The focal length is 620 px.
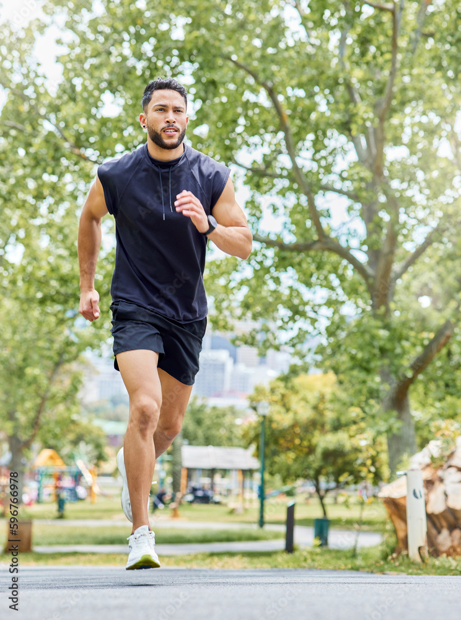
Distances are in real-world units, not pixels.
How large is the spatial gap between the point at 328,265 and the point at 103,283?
5153 mm

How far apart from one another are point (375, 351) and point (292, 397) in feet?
46.4

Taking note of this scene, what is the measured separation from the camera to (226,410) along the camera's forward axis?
176 feet

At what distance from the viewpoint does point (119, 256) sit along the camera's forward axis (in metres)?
3.09

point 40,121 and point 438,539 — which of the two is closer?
point 438,539

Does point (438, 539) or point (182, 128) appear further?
point (438, 539)

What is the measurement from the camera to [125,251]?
3086mm

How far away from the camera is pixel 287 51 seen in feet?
37.1

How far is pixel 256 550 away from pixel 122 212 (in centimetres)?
1183

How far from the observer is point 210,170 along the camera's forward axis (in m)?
3.18

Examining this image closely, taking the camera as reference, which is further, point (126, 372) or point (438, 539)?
point (438, 539)

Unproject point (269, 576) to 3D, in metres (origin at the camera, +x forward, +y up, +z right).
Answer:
(3.42, -1.47, 0.22)

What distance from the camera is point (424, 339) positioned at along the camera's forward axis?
11562 mm

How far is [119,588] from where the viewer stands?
83.0 inches

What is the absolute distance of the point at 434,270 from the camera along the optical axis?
13.8m

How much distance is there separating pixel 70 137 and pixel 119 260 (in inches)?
344

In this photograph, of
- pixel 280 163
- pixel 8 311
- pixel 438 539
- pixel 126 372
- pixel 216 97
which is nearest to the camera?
pixel 126 372

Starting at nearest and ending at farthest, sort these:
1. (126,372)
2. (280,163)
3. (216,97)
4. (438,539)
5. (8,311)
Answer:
1. (126,372)
2. (438,539)
3. (216,97)
4. (280,163)
5. (8,311)

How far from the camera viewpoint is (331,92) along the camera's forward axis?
37.9 feet

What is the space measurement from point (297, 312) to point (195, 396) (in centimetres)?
2647

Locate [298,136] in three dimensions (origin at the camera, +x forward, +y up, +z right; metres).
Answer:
(12.41, 3.47, 1.37)

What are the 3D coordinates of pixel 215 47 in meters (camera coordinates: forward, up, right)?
(10.76, 4.56, -0.26)

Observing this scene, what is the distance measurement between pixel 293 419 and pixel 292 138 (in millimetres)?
13859
